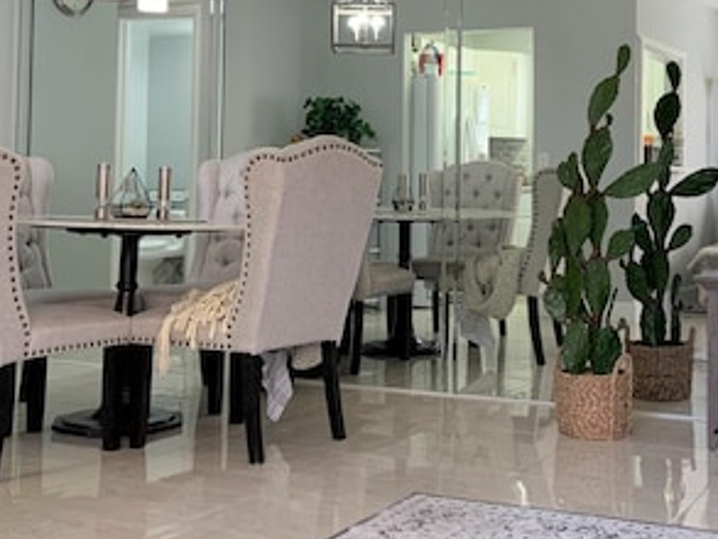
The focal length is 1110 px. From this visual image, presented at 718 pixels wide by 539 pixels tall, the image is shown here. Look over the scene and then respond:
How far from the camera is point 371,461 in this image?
12.5 feet

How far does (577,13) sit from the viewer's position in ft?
15.4

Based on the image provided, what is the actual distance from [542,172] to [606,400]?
118 centimetres

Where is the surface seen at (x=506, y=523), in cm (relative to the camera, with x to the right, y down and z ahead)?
(40, 68, 307)

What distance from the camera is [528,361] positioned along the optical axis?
5006 mm

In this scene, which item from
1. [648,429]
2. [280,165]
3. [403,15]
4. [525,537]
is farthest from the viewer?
[403,15]

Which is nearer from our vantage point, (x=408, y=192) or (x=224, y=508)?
(x=224, y=508)

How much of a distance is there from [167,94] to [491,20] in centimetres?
178

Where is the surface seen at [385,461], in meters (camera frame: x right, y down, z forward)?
(0.10, 0.64, 3.81)

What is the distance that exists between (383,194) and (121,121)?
5.25 ft

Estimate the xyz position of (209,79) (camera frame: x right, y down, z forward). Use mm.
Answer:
(-740, -952, 5582)

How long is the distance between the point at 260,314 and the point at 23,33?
3.23 meters

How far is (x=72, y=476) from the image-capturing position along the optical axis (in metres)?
3.73

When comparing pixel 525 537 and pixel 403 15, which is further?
pixel 403 15

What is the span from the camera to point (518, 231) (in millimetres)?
4857

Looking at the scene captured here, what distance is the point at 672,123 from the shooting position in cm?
440

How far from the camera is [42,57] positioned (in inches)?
242

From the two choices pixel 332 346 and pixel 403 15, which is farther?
pixel 403 15

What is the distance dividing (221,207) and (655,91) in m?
2.02

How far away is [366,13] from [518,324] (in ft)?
5.20

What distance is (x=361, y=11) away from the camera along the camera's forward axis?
506 centimetres

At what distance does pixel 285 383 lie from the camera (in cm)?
402

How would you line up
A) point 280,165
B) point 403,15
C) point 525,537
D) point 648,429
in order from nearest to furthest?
point 525,537 < point 280,165 < point 648,429 < point 403,15
